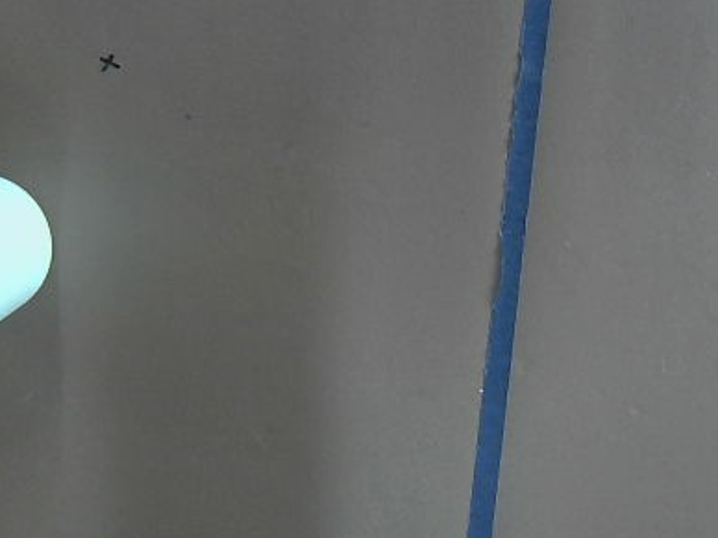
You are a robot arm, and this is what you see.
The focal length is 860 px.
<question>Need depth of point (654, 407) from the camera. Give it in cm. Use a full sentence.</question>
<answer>The estimated depth of point (654, 407) from the camera is 33.8 centimetres.</answer>
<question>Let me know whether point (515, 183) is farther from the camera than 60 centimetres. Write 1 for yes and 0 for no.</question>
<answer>0</answer>
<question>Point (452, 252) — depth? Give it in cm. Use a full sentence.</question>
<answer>The distance from the camera to point (452, 252) is 33.7 centimetres.</answer>
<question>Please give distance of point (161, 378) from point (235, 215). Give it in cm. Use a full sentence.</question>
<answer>The estimated distance from point (235, 215) to point (161, 378) is 7.3 centimetres.</answer>
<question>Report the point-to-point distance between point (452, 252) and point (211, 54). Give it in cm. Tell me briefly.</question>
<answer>Straight-line distance, point (452, 252) to point (211, 54): 12.2 centimetres.</answer>
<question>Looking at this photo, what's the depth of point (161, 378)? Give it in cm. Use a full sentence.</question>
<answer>The camera's distance to point (161, 378) comes out to 35.4 centimetres.</answer>
